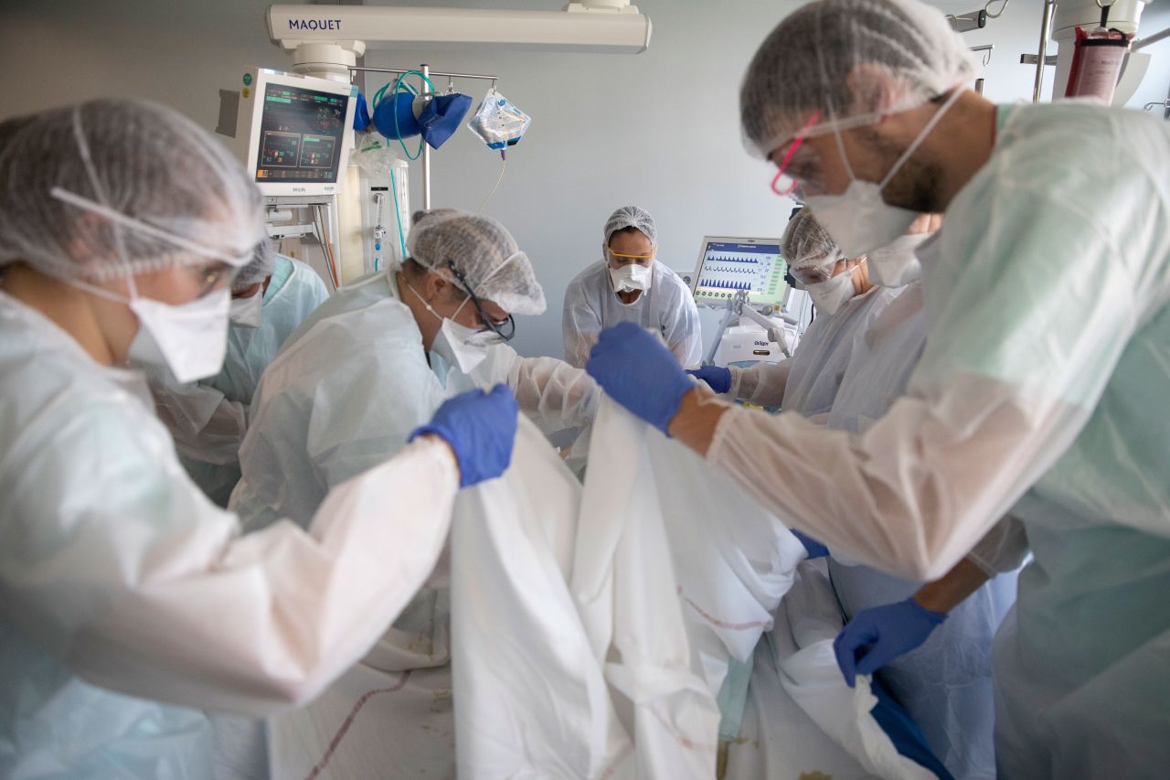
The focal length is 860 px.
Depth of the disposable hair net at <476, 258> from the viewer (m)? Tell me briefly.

Roughly 1.540 m.

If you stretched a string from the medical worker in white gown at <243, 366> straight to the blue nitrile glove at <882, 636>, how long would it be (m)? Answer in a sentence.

It comes to 1.471 m.

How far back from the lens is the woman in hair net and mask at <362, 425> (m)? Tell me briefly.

Around 1.405 m.

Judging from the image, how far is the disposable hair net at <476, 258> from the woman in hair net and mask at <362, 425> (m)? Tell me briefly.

approx 0.365 m

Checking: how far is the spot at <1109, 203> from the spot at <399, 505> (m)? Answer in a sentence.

They're about 0.884 m apart.

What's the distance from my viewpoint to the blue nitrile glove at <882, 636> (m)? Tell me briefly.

1.278 m.

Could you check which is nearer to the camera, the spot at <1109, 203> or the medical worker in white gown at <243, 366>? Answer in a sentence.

It looks like the spot at <1109, 203> is nearer.

